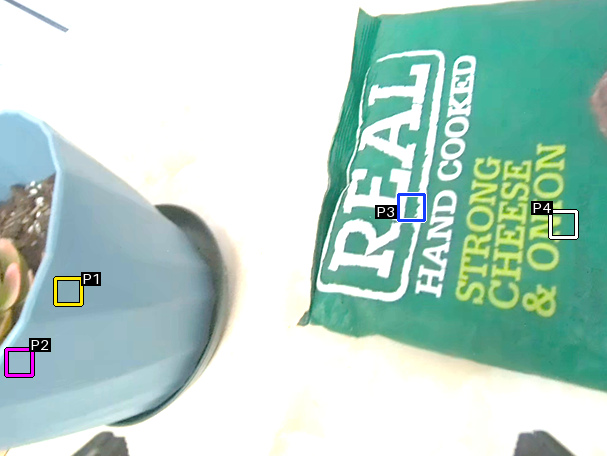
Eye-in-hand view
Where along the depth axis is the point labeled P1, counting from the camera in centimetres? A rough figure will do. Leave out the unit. 15
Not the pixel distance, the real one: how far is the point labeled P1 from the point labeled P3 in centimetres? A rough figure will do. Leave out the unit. 15
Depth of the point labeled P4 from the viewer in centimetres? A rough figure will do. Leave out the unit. 16
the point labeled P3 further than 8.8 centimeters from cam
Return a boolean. true
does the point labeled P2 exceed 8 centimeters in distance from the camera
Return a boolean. true
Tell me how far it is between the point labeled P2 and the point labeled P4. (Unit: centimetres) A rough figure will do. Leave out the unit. 21
